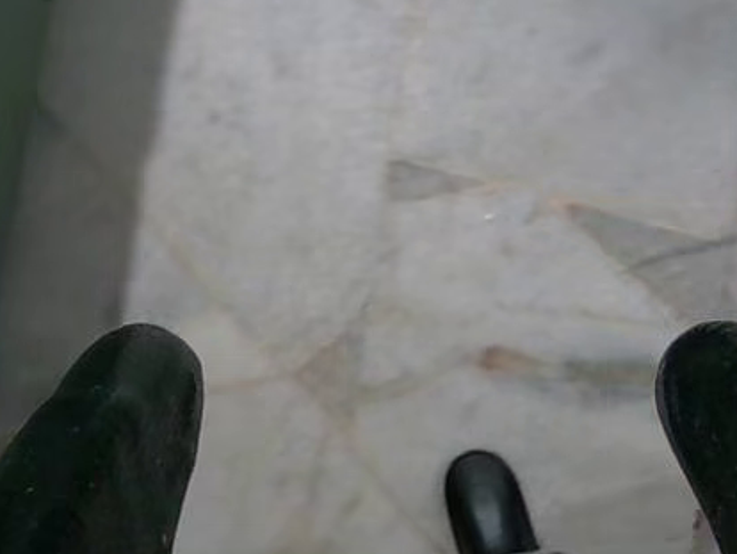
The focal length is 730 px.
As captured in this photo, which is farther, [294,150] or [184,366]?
[294,150]

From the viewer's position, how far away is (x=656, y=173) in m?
0.651

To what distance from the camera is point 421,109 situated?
2.250 ft

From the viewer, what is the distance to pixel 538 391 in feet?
2.141

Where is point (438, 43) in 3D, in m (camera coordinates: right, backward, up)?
(0.066, -0.688, 0.217)

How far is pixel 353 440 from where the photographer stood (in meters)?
0.674

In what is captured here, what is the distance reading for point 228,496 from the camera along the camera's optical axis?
2.262 ft

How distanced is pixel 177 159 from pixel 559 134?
367 millimetres

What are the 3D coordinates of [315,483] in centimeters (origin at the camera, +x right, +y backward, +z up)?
(-4.9, -67.7, -19.4)

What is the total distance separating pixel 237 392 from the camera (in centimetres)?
69.5

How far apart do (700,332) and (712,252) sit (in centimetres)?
60.0

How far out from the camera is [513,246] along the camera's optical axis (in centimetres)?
66.4

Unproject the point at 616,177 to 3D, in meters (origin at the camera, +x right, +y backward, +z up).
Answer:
(0.224, -0.655, 0.090)

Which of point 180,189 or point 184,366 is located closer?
point 184,366

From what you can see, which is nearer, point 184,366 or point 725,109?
point 184,366

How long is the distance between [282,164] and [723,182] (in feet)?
1.323

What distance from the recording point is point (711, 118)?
64.7 centimetres

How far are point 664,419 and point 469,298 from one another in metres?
0.559

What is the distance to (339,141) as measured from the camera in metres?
0.696

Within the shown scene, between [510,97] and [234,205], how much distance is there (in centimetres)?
27.9

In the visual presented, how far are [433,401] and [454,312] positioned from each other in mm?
84
